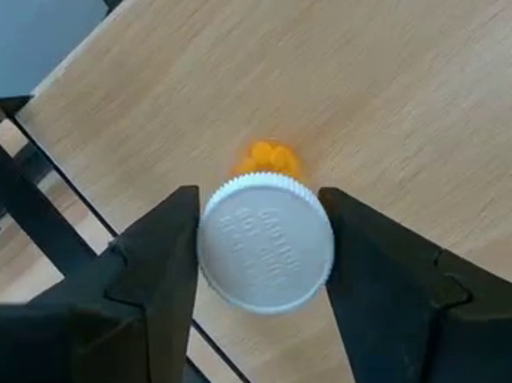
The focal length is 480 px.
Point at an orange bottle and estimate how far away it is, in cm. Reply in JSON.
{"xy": [263, 241], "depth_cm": 9.0}
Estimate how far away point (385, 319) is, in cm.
7.4
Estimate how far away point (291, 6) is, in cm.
14.1
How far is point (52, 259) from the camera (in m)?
0.13
